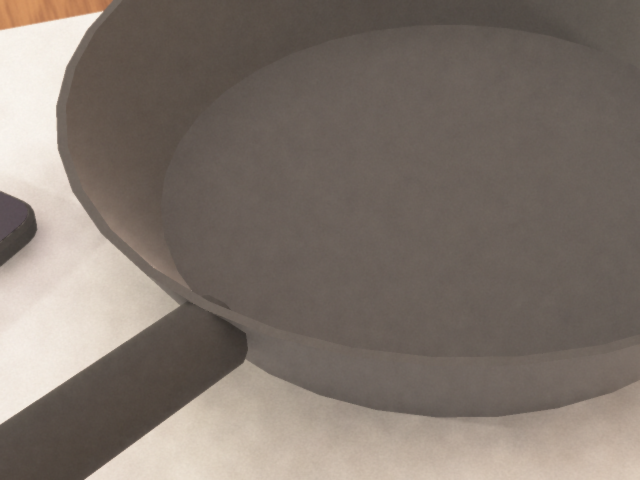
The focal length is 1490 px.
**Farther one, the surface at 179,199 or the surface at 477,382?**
The more distant is the surface at 179,199.

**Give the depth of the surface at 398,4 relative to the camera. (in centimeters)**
Looks like 54.4 centimetres.

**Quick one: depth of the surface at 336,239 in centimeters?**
The camera is 45.9 centimetres from the surface at 336,239.

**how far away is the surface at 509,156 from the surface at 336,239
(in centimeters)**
6.9 centimetres or so.

